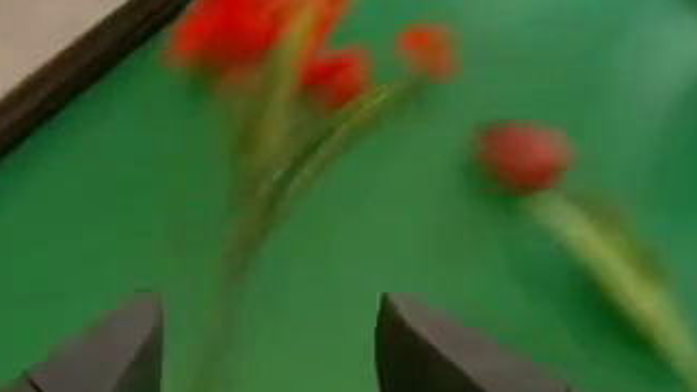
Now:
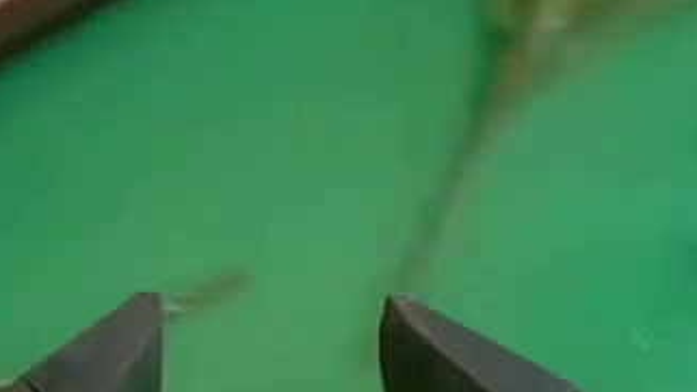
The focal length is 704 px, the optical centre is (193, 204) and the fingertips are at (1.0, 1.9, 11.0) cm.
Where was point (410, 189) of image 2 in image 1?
[195, 324]
